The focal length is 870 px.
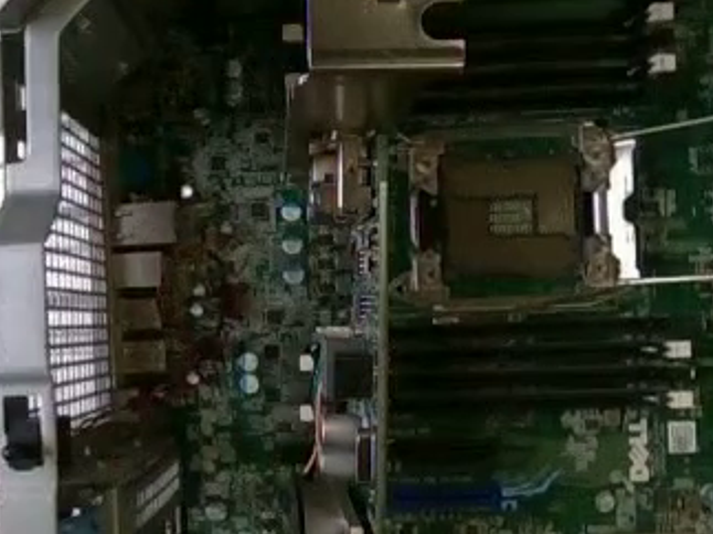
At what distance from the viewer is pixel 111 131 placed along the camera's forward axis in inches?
14.00

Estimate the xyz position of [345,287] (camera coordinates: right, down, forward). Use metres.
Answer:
(-0.005, 0.009, 0.367)

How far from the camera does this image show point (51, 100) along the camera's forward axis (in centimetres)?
23.9

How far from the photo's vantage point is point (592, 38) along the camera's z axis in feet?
1.235

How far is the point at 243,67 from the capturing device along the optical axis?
377 mm

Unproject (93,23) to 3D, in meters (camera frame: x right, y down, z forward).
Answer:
(-0.080, -0.074, 0.263)

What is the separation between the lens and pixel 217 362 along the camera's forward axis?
0.369 metres

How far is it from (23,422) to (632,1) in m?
0.294

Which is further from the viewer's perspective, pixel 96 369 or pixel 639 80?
pixel 639 80

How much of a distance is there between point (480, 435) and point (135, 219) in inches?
6.62

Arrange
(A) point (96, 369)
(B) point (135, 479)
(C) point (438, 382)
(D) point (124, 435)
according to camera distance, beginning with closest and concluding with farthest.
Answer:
(B) point (135, 479) < (A) point (96, 369) < (D) point (124, 435) < (C) point (438, 382)

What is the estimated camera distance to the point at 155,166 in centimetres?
37.4

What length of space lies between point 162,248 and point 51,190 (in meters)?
0.112

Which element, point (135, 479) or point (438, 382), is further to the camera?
point (438, 382)

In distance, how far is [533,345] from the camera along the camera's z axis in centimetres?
36.7

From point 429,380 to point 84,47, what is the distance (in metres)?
0.190

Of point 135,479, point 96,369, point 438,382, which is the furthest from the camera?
point 438,382

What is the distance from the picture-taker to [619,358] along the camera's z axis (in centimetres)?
36.6

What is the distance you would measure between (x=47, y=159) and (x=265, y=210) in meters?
0.143

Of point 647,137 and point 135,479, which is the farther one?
point 647,137

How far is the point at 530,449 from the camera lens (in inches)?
14.49

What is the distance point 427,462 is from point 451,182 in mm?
118

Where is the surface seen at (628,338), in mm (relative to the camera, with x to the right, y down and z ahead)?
(111, 30, 368)
